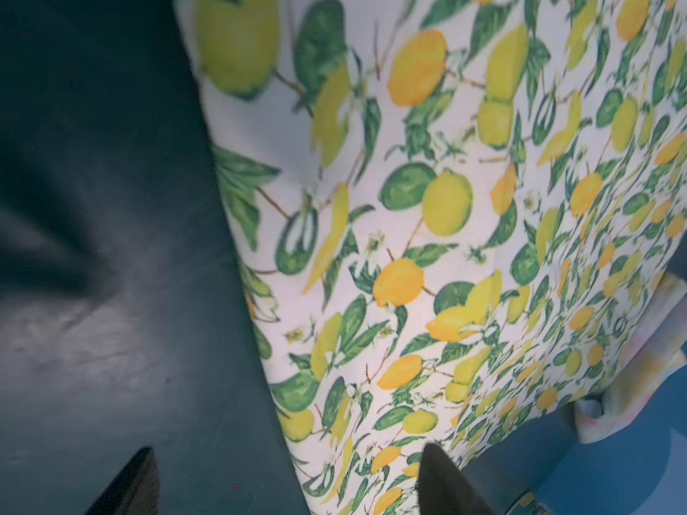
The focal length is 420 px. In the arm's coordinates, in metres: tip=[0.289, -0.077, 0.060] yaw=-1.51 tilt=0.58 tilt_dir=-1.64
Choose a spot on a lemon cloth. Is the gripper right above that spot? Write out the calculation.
Lemon cloth: at (489, 70)
Spot straight below the gripper: (211, 308)
Error right in the picture ~ 0.106 m
Error up in the picture ~ 0.054 m
Picture right, in the arm's axes = (cos(yaw), sin(yaw)) = (cos(-1.51), sin(-1.51)) = (0.061, -0.998)
Picture up, in the arm's axes = (-sin(yaw), cos(yaw)) = (0.998, 0.061)
Move = error right * picture right + error up * picture up = 0.106 * (0.061, -0.998) + 0.054 * (0.998, 0.061) = (0.060, -0.102) m
Goal = tip + move = (0.289, -0.077) + (0.060, -0.102) = (0.349, -0.179) m
Length of the move = sqrt(0.060**2 + (-0.102)**2) = 0.118 m
Lined up (within 0.02 m)? 0.118 >= 0.02, so no
